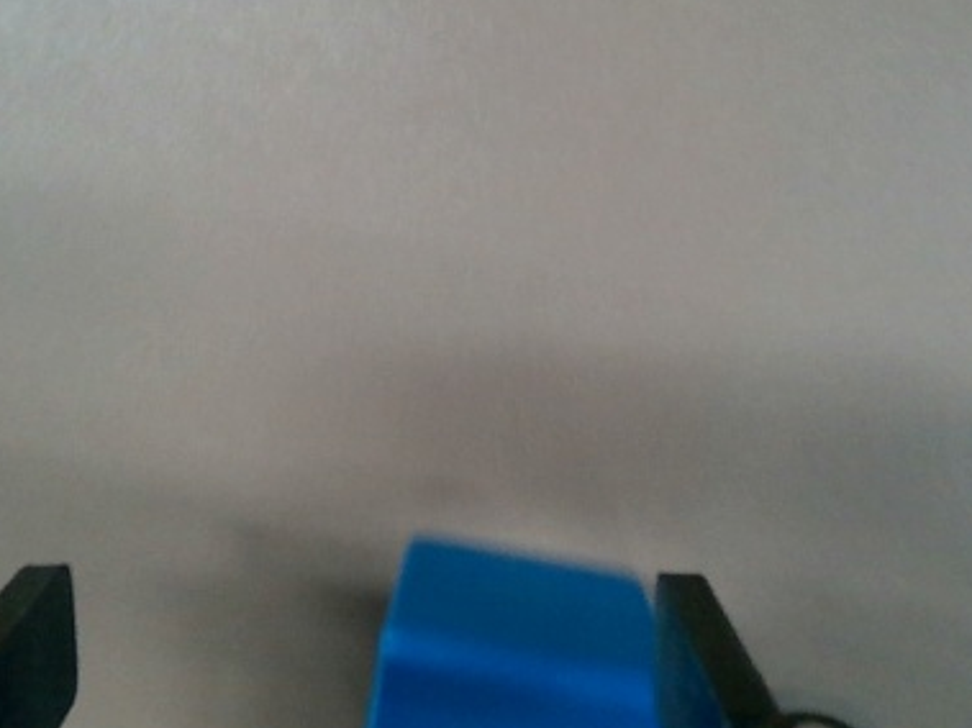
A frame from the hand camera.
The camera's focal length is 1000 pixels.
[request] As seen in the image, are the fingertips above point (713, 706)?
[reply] Yes
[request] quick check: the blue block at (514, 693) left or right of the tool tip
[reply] Right
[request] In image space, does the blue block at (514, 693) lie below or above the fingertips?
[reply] Below
